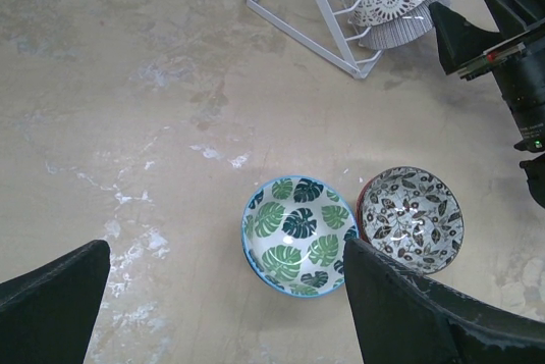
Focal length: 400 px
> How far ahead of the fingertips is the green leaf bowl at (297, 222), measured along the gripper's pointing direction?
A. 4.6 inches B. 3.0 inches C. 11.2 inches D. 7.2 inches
D
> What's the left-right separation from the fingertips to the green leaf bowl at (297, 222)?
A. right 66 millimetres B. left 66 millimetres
A
